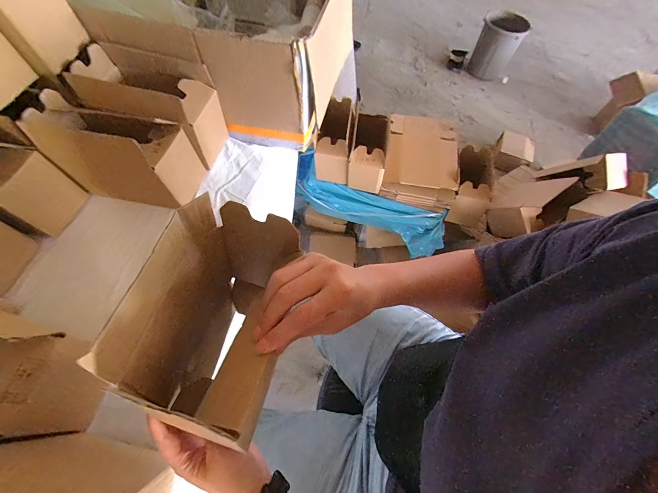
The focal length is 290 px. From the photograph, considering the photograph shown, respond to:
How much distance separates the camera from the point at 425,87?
1792mm

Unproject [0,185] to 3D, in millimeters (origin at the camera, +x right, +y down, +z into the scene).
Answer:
(-464, -86, 414)

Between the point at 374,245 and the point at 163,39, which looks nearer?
the point at 163,39

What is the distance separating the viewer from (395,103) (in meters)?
1.753

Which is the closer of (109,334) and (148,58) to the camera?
(109,334)

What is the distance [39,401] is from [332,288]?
1.076 ft

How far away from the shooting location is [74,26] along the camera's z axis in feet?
1.455

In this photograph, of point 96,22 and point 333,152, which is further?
point 333,152

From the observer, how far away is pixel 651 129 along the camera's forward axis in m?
0.855

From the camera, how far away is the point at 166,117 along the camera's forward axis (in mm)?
447

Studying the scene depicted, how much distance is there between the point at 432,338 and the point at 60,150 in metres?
0.672

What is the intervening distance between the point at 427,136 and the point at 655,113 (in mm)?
696

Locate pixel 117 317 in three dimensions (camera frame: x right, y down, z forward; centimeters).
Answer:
(-14.2, 4.8, 19.6)

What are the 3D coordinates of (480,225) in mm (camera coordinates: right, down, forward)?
(448, -63, 866)

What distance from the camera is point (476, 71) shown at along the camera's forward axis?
1961 millimetres

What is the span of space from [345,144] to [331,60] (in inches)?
30.99

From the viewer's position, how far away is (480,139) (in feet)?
5.425

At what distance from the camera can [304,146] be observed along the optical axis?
611 mm

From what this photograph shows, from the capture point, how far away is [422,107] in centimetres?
174.4

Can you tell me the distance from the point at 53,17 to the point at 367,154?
0.608 meters

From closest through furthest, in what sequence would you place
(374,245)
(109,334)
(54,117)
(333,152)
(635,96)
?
(109,334) → (54,117) → (333,152) → (374,245) → (635,96)

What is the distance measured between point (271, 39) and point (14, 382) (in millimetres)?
504

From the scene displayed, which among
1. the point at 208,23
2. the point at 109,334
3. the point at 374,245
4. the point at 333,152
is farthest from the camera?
the point at 374,245
